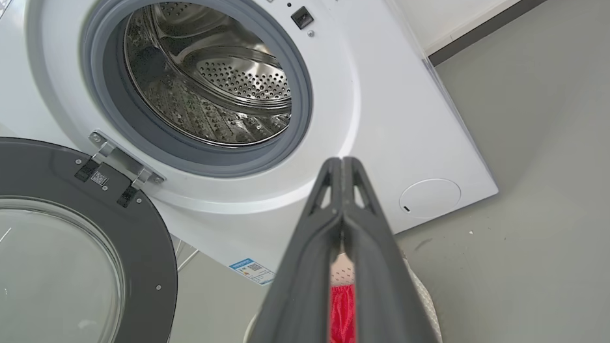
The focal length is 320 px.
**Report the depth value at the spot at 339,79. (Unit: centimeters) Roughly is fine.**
46 cm

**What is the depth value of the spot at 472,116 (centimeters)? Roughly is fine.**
78 cm

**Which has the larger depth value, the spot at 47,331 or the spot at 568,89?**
The spot at 568,89

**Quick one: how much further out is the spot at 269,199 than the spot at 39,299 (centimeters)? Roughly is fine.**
17 cm

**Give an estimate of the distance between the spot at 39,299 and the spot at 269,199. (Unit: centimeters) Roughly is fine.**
37 cm

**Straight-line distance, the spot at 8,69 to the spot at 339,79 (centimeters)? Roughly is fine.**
49 cm

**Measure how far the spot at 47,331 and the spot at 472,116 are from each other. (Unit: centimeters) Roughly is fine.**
91 cm

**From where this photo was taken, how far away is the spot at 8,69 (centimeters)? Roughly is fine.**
49 cm

